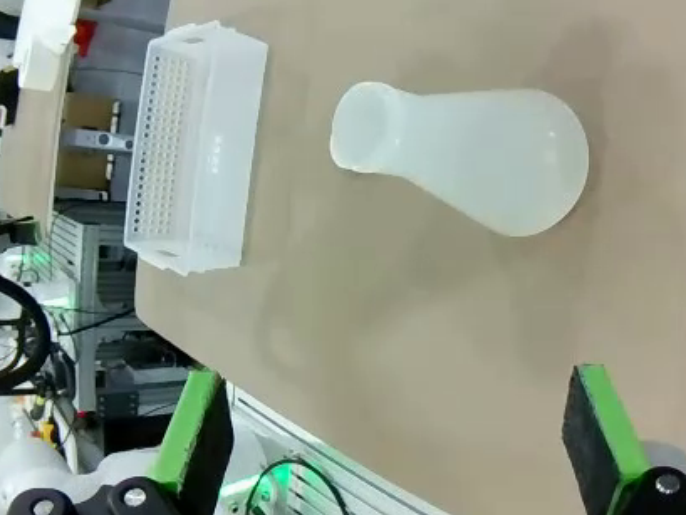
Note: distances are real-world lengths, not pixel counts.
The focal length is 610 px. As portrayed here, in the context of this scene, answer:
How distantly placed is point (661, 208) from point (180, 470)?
0.336 metres

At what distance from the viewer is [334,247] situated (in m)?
0.588

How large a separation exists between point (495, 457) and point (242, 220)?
40.8cm

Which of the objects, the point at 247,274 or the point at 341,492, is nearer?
the point at 247,274

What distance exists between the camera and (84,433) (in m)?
1.862

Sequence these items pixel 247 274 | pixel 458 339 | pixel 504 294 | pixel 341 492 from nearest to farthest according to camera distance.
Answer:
1. pixel 504 294
2. pixel 458 339
3. pixel 247 274
4. pixel 341 492

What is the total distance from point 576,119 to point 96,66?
12.772 ft

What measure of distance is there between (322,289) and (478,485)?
24.6cm

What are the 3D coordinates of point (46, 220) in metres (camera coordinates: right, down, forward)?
(-0.832, -0.091, 1.569)

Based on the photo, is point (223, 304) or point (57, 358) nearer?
point (223, 304)

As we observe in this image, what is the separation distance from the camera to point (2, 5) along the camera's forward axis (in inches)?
146.84

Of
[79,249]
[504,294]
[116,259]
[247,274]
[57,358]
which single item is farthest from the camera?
[116,259]

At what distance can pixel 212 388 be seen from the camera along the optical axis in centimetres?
14.5

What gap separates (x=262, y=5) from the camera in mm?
700

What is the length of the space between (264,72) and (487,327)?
0.413m

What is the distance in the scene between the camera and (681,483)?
99 mm

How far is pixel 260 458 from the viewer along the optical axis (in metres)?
0.894

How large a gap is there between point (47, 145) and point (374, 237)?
1397mm

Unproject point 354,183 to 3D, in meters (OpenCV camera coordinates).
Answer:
(0.011, -0.069, 0.566)

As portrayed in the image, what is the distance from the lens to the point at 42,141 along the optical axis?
163.5 centimetres

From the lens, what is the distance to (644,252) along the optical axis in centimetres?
35.7

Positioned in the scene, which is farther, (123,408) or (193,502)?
(123,408)

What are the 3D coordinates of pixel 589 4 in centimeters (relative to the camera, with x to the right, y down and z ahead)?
(17.4, -17.8, 38.1)
